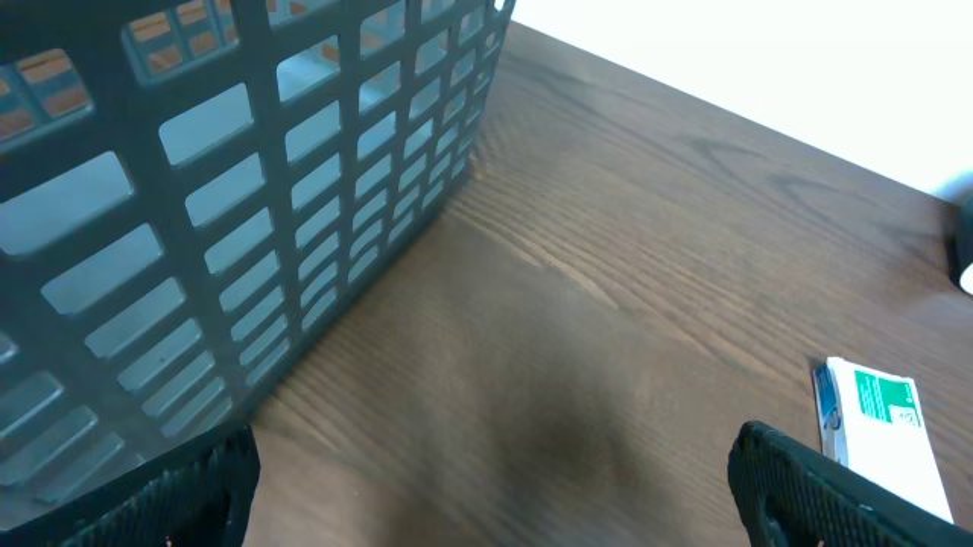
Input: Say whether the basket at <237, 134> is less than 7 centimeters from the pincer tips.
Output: no
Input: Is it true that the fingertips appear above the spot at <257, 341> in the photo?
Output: no
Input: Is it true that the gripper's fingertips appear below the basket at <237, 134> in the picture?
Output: yes
